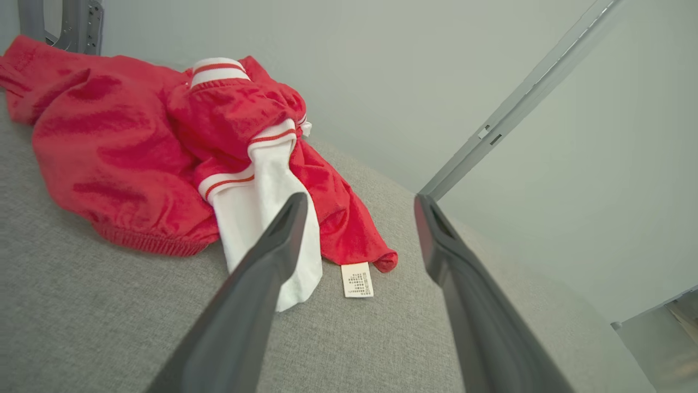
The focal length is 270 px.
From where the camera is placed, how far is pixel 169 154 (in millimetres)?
190

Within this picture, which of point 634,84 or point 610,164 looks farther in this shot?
point 610,164

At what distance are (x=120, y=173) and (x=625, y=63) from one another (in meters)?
0.91

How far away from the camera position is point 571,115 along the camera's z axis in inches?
25.41

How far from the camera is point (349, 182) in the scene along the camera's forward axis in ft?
1.21

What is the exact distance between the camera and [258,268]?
0.07m

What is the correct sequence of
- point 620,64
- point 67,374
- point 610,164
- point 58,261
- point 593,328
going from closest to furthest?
point 67,374 < point 58,261 < point 593,328 < point 620,64 < point 610,164

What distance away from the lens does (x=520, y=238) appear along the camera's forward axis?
86.1 cm

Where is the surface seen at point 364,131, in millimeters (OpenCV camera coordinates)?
(45, -153, 716)

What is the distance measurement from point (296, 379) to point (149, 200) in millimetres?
145

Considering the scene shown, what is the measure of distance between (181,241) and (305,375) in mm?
119

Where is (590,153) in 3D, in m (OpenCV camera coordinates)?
(0.645, -0.094, 0.687)

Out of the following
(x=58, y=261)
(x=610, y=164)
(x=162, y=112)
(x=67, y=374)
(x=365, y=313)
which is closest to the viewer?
(x=67, y=374)

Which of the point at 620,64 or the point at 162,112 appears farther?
the point at 620,64

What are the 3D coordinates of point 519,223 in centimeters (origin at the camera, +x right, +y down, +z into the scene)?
(53.9, 10.9, 83.0)

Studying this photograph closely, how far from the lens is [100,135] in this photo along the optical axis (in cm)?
15.6

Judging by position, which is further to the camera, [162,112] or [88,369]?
[162,112]

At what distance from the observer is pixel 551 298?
0.47 m

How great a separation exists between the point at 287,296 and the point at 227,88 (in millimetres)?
149

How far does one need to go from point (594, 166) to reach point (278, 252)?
3.070 ft

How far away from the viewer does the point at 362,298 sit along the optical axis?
237mm

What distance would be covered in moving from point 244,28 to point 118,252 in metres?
0.61

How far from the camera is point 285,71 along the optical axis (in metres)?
0.65
